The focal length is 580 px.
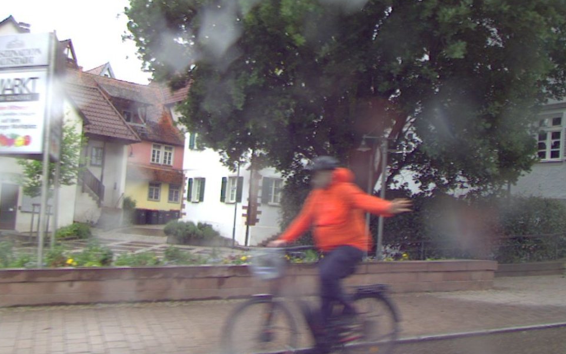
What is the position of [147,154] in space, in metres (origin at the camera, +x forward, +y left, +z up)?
(41.52, 9.95, 1.62)

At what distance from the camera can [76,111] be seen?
100ft

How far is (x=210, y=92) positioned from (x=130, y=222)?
24270mm

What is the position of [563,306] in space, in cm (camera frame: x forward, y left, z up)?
(882, -407, -182)

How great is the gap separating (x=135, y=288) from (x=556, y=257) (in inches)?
388

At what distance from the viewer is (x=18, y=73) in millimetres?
8527

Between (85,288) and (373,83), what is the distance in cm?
789

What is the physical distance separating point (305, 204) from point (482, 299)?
18.8 feet

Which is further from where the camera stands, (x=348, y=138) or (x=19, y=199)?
(x=19, y=199)

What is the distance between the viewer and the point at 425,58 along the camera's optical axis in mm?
11164

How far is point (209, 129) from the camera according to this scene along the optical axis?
1525 centimetres

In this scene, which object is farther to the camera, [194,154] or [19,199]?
[194,154]

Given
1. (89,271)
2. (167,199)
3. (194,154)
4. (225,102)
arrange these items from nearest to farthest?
1. (89,271)
2. (225,102)
3. (194,154)
4. (167,199)

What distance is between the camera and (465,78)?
40.2 feet

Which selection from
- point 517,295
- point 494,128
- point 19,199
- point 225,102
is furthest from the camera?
point 19,199

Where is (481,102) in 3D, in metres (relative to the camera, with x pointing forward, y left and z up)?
(12.66, -4.15, 1.51)

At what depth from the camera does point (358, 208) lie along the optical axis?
225 inches

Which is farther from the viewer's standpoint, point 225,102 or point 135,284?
point 225,102

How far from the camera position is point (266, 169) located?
97.3ft

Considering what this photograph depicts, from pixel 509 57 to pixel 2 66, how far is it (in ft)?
29.5

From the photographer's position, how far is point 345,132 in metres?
14.2

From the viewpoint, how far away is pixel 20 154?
30.4 feet

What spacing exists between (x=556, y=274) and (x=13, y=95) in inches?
436
